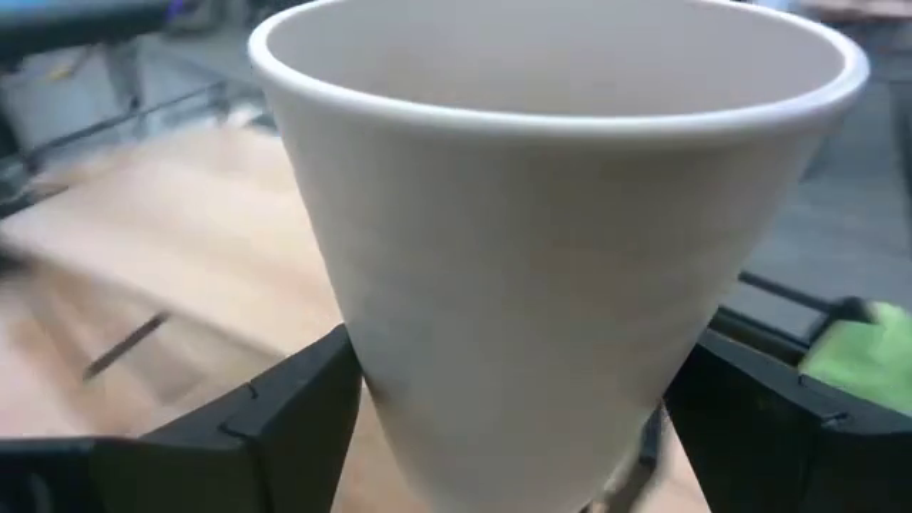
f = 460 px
Find the gripper-frame vertical offset from the pointing axis to the white mug. A rough figure will do.
up by 5 cm
